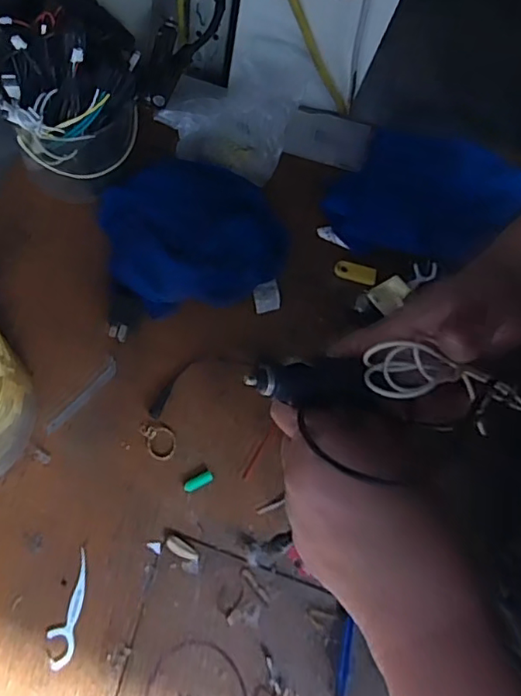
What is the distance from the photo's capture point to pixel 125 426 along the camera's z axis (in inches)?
20.38

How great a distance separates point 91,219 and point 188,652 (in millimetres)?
369

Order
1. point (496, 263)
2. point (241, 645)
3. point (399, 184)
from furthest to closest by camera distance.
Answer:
point (399, 184) > point (241, 645) > point (496, 263)

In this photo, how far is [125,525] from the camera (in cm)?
50.7

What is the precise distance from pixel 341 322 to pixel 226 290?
0.381 feet

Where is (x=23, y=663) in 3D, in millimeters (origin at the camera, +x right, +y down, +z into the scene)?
(-182, 216, 473)

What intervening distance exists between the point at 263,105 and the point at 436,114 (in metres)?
1.267

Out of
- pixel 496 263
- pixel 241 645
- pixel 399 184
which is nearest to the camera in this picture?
pixel 496 263

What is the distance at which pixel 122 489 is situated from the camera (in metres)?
0.510

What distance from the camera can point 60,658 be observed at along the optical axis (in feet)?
1.566

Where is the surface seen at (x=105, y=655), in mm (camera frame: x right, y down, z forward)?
(-124, 211, 486)

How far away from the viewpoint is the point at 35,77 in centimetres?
40.2

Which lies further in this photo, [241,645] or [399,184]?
[399,184]

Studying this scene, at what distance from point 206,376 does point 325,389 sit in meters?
0.242

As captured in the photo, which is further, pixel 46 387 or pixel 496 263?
pixel 46 387

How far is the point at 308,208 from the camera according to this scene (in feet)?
1.922

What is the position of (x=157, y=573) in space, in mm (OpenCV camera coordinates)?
(-89, 161, 502)

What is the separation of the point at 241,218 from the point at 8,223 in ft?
0.791

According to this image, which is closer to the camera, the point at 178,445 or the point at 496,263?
the point at 496,263

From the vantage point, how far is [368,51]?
517 millimetres

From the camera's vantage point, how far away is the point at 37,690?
0.473 metres

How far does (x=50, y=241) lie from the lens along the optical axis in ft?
1.746

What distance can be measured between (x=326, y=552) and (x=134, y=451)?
10.21 inches
